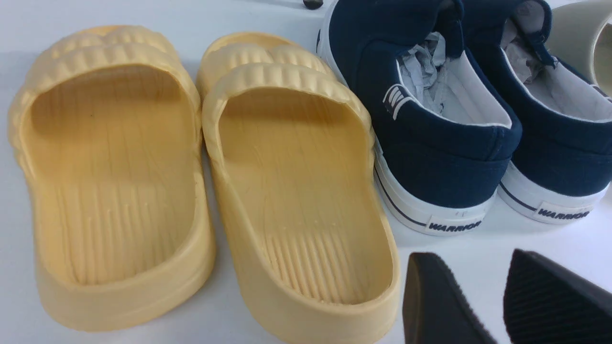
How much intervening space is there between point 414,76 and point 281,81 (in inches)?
4.08

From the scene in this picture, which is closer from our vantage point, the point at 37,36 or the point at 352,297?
the point at 352,297

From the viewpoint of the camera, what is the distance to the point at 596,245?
0.875ft

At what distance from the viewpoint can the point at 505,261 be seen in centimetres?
25.1

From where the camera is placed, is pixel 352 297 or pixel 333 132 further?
pixel 333 132

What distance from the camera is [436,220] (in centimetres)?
24.9

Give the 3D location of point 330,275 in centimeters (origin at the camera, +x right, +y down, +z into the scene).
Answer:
(1.1, 4.9, 21.6)

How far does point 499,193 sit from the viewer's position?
288 millimetres

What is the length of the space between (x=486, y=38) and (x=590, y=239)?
0.474 feet

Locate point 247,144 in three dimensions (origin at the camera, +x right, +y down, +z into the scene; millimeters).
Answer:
(-36, -20, 260)

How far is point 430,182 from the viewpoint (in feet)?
0.765

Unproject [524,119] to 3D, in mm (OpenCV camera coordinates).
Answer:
(124, -33, 250)

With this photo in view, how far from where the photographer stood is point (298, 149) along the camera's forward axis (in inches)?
10.48

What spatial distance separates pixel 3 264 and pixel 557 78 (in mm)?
344

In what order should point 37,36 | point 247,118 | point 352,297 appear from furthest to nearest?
1. point 37,36
2. point 247,118
3. point 352,297

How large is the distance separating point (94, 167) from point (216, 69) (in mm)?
86

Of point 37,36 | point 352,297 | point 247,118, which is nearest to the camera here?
point 352,297

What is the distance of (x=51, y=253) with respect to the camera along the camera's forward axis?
19.3 cm

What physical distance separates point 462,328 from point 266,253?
14.5cm

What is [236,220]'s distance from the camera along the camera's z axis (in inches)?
7.95

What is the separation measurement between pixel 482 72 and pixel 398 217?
101 millimetres

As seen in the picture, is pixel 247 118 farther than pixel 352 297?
Yes

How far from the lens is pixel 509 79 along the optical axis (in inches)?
10.34
